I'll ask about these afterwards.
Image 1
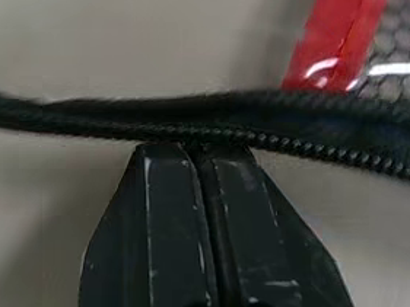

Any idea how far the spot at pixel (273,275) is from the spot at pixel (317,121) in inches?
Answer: They're about 1.1 inches apart.
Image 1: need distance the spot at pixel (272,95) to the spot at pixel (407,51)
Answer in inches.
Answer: Somewhere around 1.1 inches.
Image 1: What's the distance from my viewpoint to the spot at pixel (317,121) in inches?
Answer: The depth is 3.3 inches.
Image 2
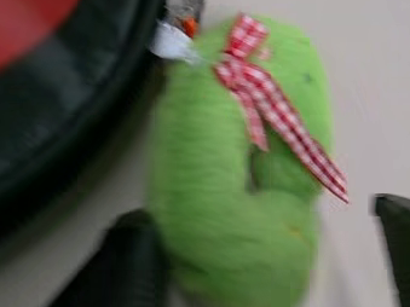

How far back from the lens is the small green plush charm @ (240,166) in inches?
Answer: I'd estimate 3.6 inches.
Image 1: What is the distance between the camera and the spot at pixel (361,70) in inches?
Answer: I'd say 3.7 inches.
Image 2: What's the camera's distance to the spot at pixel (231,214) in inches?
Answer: Close to 3.4 inches.
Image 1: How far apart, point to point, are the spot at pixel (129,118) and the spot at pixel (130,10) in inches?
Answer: Close to 1.7 inches.
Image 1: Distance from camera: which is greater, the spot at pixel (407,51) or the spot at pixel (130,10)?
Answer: The spot at pixel (130,10) lies farther out.
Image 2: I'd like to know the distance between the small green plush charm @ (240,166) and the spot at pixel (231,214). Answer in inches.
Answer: roughly 0.4 inches
